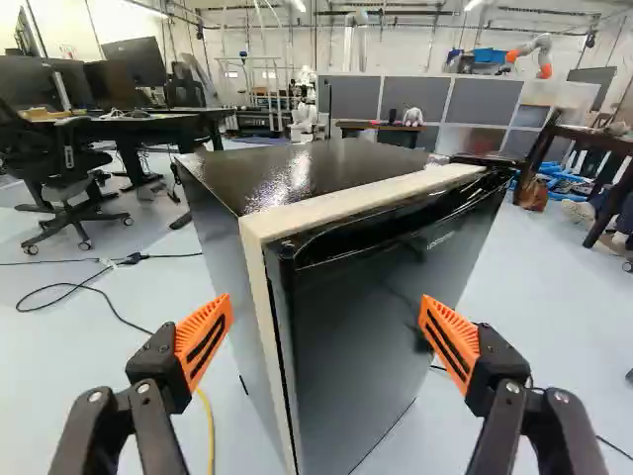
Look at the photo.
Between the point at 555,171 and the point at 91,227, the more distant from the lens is the point at 555,171.
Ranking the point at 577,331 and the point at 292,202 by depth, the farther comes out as the point at 577,331.
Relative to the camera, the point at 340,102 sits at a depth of three hundred five centimetres.
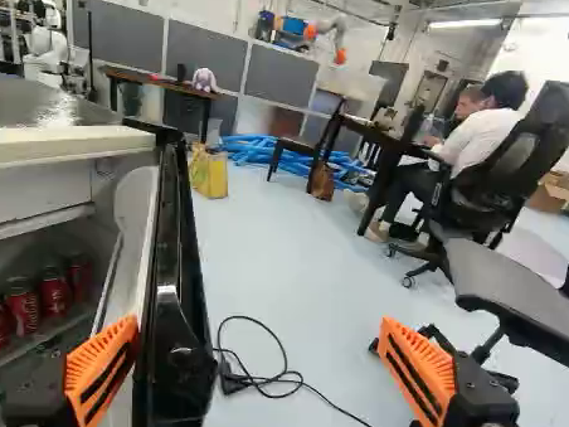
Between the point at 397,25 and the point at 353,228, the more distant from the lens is the point at 397,25.
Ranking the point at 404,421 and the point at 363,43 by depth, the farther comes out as the point at 363,43.
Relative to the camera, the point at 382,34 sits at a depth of seven hundred fifty-six centimetres.
